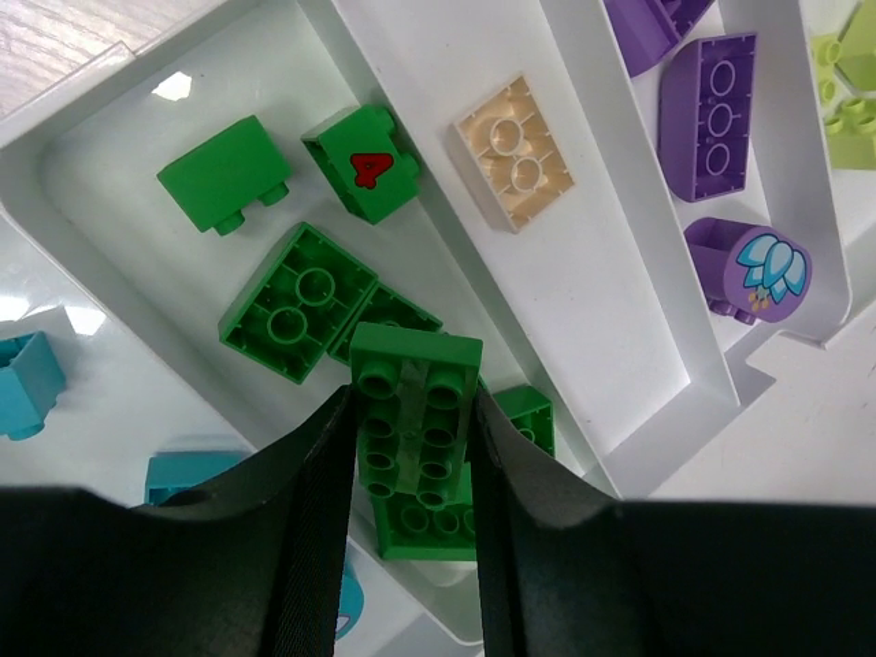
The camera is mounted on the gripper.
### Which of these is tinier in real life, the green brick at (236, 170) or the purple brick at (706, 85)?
The green brick.

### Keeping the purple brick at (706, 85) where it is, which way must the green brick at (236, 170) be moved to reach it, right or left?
Right.

